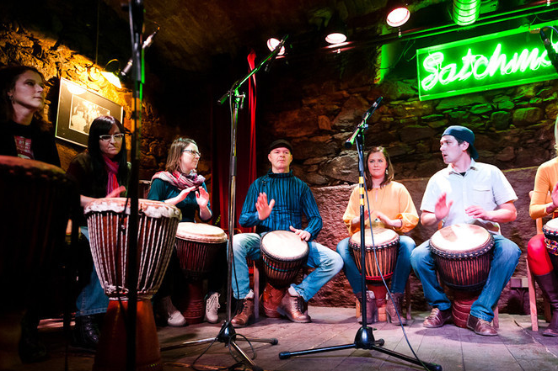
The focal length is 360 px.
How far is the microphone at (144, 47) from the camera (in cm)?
177.2
